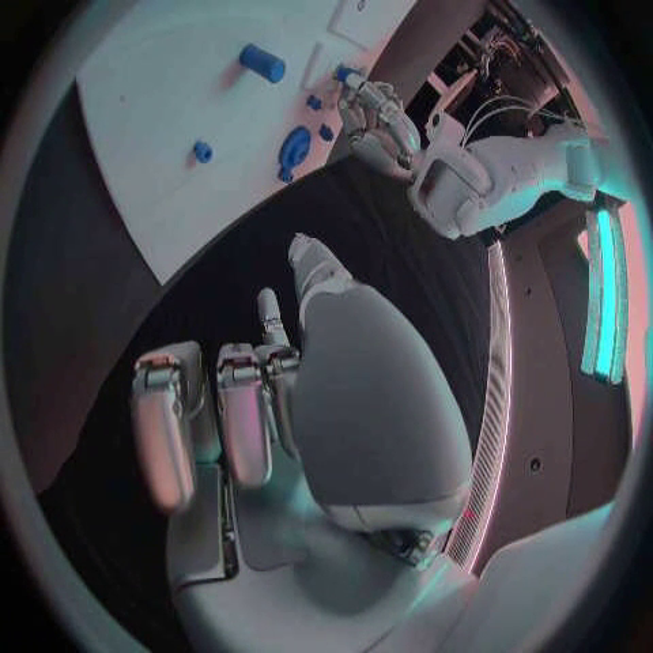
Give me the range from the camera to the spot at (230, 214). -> 23.3 cm
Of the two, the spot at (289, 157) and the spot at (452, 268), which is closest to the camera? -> The spot at (289, 157)
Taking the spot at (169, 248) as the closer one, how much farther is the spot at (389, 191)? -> 95.5 cm
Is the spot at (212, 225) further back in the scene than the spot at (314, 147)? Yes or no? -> No
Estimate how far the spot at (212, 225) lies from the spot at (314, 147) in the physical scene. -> 21.9 cm
